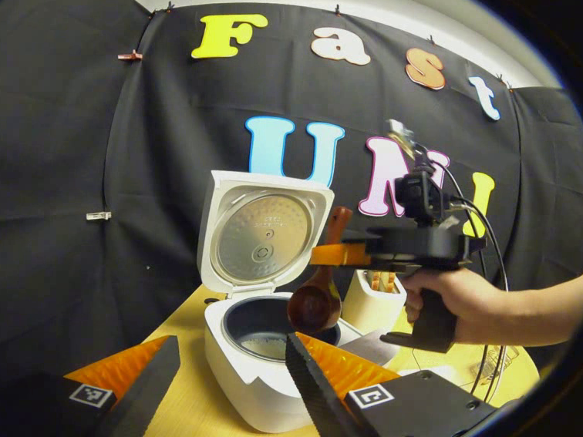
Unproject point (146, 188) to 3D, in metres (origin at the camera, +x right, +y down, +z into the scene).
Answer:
(-0.499, -0.126, 0.749)

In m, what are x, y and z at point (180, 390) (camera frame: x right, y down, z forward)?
(-0.169, 0.346, 0.299)

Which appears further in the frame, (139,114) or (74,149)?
(139,114)

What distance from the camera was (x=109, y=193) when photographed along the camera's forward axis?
2.271 feet

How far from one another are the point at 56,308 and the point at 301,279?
0.864 m

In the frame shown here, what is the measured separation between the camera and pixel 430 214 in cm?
27.5

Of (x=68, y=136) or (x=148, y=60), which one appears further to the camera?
(x=148, y=60)

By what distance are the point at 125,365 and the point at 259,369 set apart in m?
0.264

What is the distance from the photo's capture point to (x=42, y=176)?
0.412 m

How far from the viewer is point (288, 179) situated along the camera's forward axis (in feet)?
1.340

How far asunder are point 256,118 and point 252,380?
80.1 cm

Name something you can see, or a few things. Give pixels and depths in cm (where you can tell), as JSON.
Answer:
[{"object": "rice cooker", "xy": [252, 375]}, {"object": "white chopstick holder", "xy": [372, 298], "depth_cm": 54.5}, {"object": "wooden spoon", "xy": [318, 294]}]

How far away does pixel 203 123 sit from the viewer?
749 millimetres

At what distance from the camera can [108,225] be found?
70.3 centimetres

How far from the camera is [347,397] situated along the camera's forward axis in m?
0.072

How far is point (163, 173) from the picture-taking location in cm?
75.4

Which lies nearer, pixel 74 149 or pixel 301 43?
pixel 74 149

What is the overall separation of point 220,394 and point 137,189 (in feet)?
2.530
